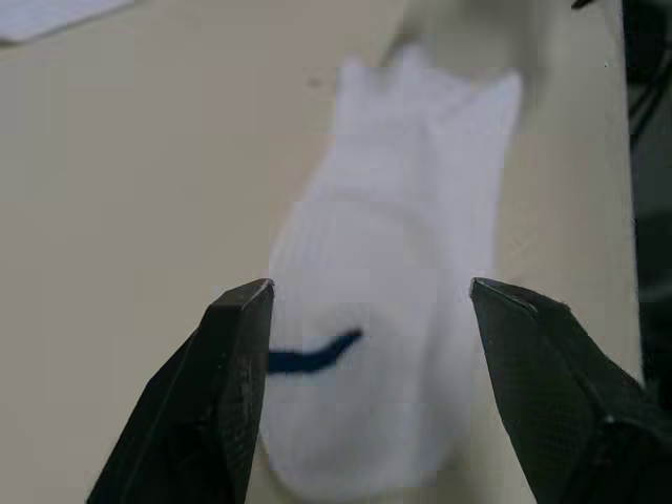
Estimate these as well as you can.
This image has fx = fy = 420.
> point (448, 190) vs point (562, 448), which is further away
point (448, 190)
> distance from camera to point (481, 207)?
0.175 m
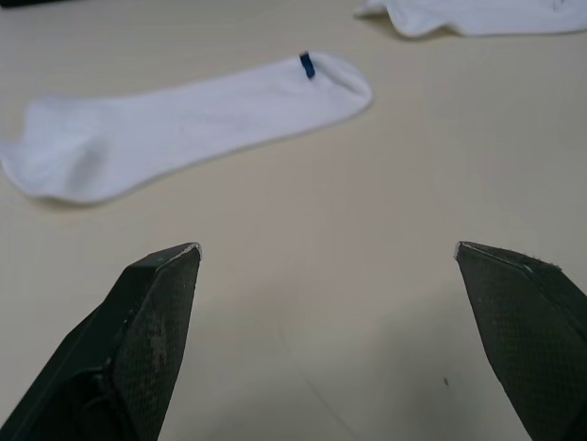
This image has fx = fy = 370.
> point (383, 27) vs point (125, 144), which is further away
point (383, 27)
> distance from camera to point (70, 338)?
0.061 m
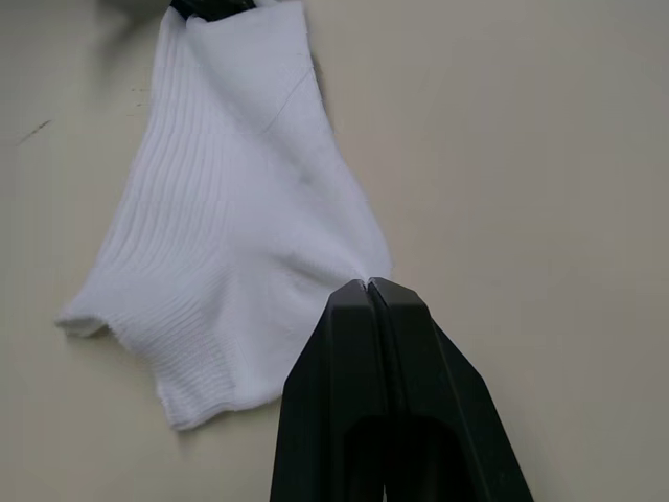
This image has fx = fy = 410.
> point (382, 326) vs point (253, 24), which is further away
point (253, 24)
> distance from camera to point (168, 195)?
0.139 m
